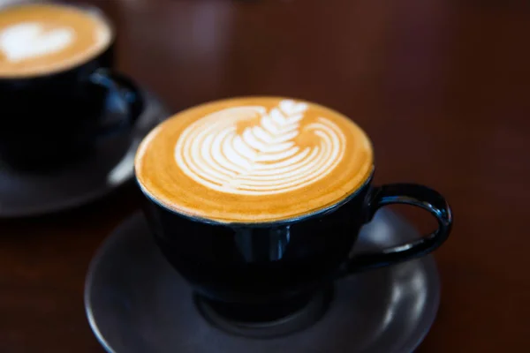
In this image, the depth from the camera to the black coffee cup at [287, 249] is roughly 35.0 centimetres.
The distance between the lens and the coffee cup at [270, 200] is 35.1 centimetres.
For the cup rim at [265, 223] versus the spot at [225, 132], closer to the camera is the cup rim at [265, 223].
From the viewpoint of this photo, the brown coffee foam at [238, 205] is 35.0 centimetres away.
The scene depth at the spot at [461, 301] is 39.7 centimetres.
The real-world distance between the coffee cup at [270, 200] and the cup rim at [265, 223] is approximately 1.5 centimetres.
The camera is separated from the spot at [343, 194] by 35.3 centimetres.
